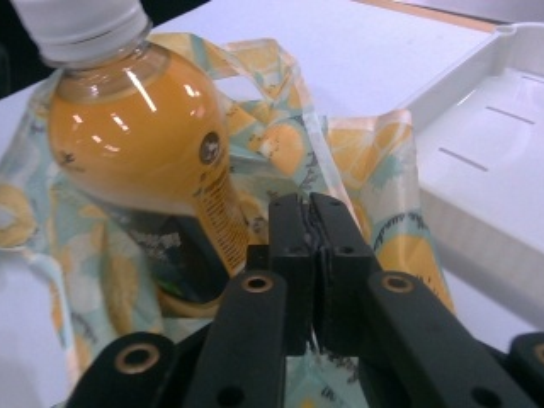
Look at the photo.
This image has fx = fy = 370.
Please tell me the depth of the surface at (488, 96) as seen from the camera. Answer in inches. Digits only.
11.5
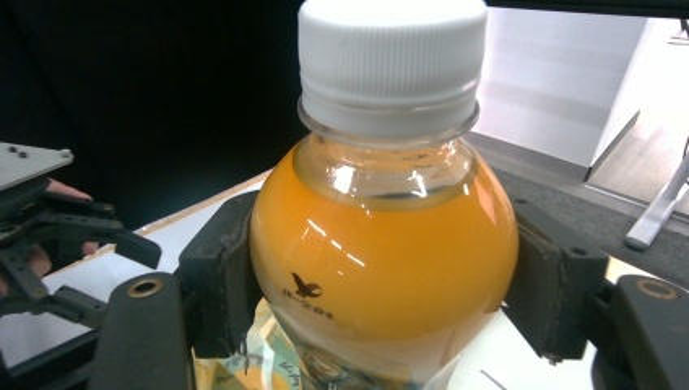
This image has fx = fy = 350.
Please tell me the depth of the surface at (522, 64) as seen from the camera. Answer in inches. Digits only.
59.9
